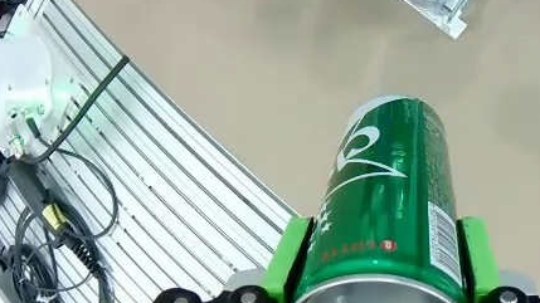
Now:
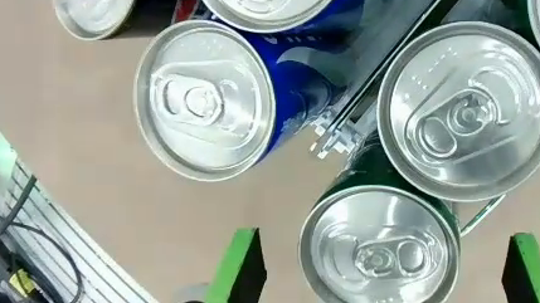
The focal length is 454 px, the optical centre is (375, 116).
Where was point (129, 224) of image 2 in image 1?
[206, 75]
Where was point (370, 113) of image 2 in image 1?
out of view
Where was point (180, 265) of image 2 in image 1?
[247, 104]
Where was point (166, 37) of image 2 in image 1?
out of view
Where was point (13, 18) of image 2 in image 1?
out of view
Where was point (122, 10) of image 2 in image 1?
out of view
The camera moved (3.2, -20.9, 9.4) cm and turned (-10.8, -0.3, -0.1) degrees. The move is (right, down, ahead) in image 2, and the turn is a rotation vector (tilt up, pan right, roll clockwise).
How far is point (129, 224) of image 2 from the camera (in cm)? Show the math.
In image 1: (206, 75)
Lens distortion: too large to triangulate
Depth ≈ 32.2 cm
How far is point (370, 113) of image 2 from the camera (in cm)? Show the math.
In image 1: out of view, so can't triangulate
Depth ≈ 26.8 cm
